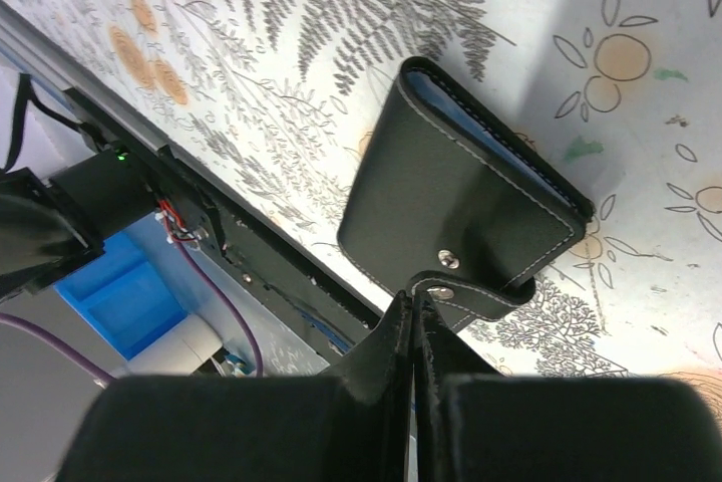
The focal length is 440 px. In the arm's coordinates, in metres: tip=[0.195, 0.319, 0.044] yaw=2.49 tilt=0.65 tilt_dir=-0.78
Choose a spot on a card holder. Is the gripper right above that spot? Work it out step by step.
Card holder: at (466, 213)
Spot straight below the gripper: (442, 269)
Gap right in the image: about 0.003 m
Gap up in the image: about 0.024 m
Image right, in the arm's axes = (cos(yaw), sin(yaw)) = (cos(2.49), sin(2.49)) = (-0.795, 0.606)
Image up, in the arm's axes = (-sin(yaw), cos(yaw)) = (-0.606, -0.795)
Move = gap right * image right + gap up * image up = 0.003 * (-0.795, 0.606) + 0.024 * (-0.606, -0.795) = (-0.017, -0.017) m
Goal = tip + move = (0.195, 0.319) + (-0.017, -0.017) = (0.178, 0.302) m
Length of the move = sqrt((-0.017)^2 + (-0.017)^2) = 0.024 m
Lined up (within 0.02 m)? 0.024 >= 0.02, so no
